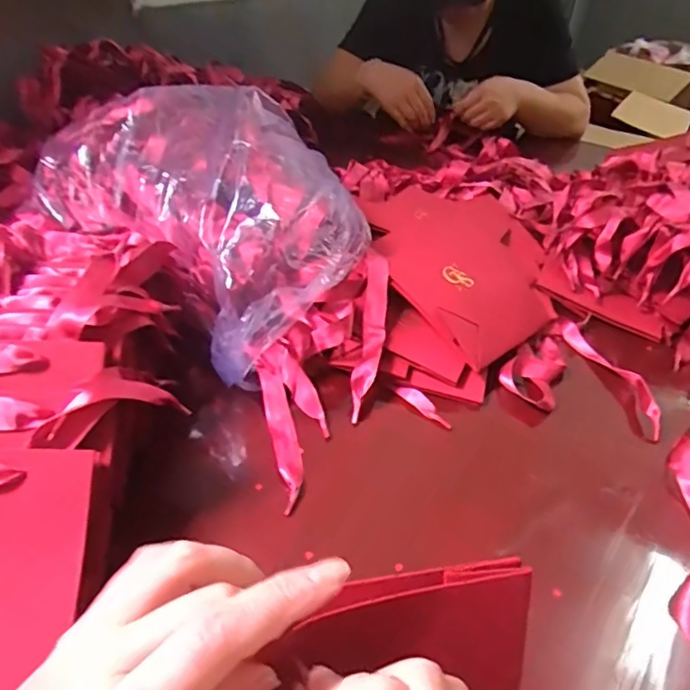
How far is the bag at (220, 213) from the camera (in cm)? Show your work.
Endpoints: (100, 106), (310, 307)
True span ≈ 28.5 cm
Span in the image = √((310 - 100)² + (307 - 106)²) = 291 px
Focal length ≈ 590 px
Distance = focal length · true span / span in the image = 590 · 28.5 / 291 = 57.8 cm
